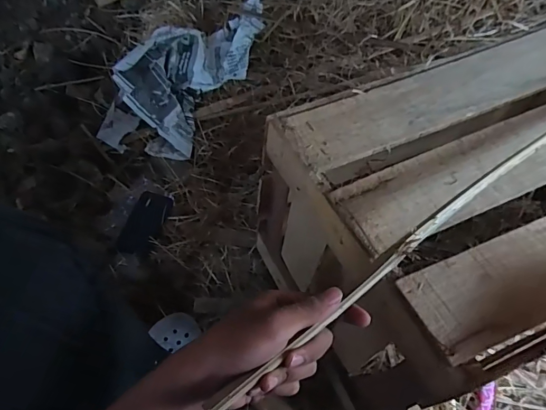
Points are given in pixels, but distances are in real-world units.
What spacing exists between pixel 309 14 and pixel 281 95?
26.4cm

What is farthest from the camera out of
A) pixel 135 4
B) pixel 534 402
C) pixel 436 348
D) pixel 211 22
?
pixel 135 4

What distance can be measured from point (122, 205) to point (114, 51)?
0.561 metres

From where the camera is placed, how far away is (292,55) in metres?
1.171

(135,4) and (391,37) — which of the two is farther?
(135,4)

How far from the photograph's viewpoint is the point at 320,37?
1.153 m

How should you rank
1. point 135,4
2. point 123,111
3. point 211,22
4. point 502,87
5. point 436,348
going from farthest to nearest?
point 135,4 → point 211,22 → point 123,111 → point 502,87 → point 436,348

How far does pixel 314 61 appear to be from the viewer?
3.680 ft

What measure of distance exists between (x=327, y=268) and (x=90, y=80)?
974 millimetres

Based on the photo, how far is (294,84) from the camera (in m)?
1.101

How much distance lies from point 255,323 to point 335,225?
19.9cm

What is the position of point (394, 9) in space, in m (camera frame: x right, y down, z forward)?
(0.299, -0.490, 1.177)

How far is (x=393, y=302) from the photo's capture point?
43.3 cm

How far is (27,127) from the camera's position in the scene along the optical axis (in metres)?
1.082

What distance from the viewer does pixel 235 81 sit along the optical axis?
112.8cm

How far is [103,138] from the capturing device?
1051 millimetres

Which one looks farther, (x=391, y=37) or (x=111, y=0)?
(x=111, y=0)

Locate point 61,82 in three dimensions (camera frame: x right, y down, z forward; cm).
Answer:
(-61.1, -35.0, 117.2)

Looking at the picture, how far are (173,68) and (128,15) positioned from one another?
484mm

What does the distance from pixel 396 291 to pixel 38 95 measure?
1.104 meters

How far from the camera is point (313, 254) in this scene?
610 millimetres

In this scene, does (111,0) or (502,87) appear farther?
(111,0)

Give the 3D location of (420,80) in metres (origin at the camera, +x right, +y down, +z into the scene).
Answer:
(0.188, -0.159, 0.598)
